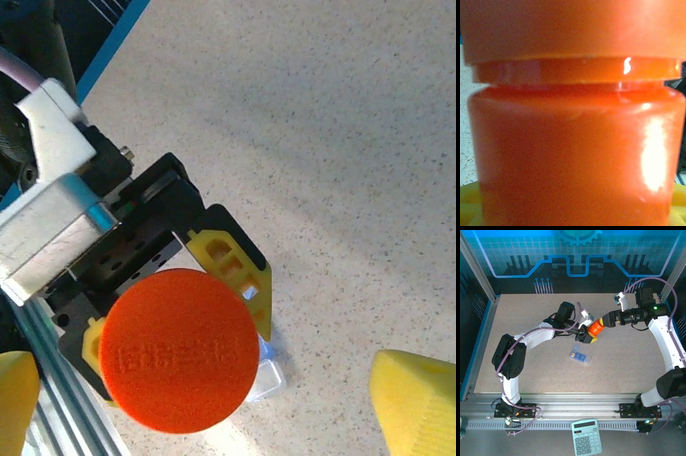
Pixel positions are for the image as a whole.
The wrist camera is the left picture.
- claw tip to the round orange cap located at [180, 351] distance: 2 cm
